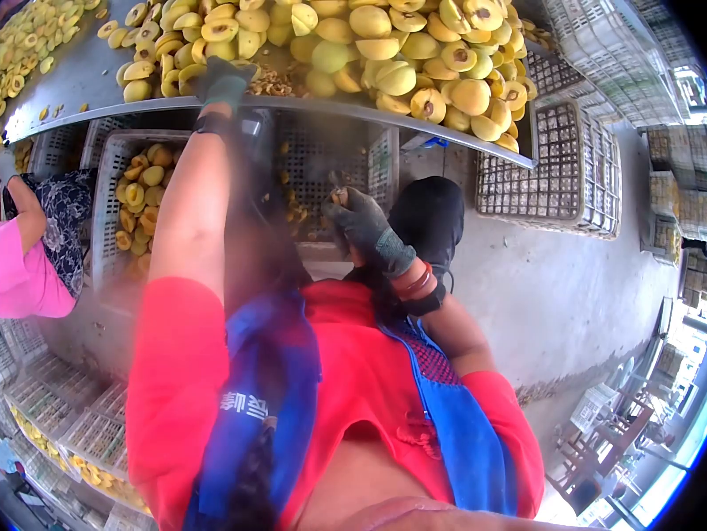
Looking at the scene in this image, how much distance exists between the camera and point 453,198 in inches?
18.21

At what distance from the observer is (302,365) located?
0.224 meters

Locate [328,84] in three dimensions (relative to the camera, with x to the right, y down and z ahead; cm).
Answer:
(-4.1, -34.0, 43.0)

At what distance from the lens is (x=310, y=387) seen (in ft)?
0.691

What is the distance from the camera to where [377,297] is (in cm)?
43.9

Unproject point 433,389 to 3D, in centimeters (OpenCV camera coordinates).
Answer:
(8.3, 12.7, 25.0)

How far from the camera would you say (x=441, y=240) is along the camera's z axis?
47.3 cm

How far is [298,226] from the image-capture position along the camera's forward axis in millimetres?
866

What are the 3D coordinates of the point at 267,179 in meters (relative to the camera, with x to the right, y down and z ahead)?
(-0.264, -0.266, 0.779)

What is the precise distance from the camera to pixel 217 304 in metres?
0.224

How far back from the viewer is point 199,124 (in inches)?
11.34

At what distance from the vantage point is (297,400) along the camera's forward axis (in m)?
0.196
